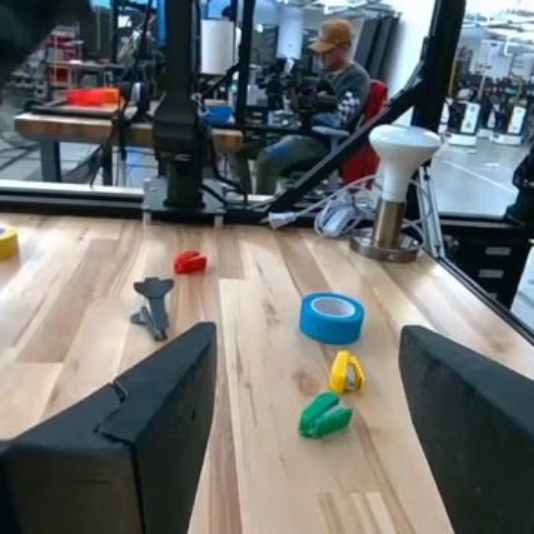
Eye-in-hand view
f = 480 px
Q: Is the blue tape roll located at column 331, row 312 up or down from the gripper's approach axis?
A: down
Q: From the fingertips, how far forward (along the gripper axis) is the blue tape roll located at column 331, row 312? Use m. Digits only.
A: 0.337
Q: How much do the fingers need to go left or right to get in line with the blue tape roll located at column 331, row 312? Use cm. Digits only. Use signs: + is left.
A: -5.1
